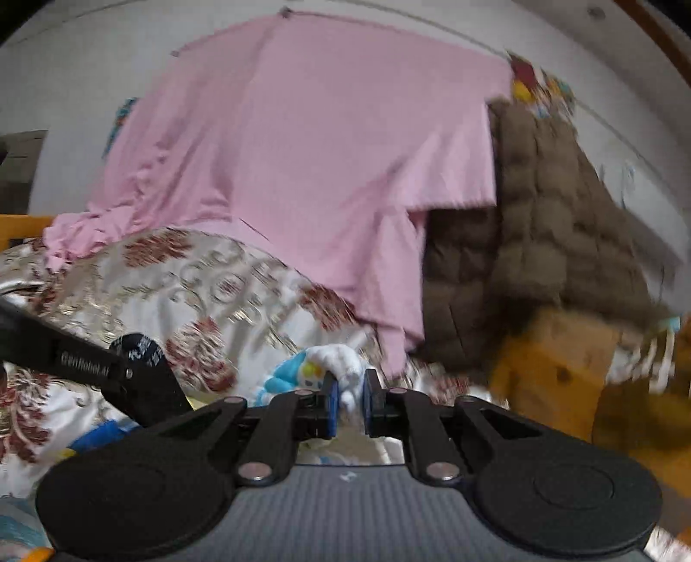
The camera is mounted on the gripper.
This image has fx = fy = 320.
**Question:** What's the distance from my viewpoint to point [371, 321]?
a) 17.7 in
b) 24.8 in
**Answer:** b)

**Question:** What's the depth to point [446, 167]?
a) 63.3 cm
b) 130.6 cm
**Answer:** a)

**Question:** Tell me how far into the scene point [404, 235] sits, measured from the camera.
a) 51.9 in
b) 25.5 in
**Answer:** b)

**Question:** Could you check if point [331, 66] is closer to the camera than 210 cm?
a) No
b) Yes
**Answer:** b)

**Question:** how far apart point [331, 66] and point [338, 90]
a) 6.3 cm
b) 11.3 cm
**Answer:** b)

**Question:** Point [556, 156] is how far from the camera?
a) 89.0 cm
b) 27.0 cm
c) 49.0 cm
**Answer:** c)

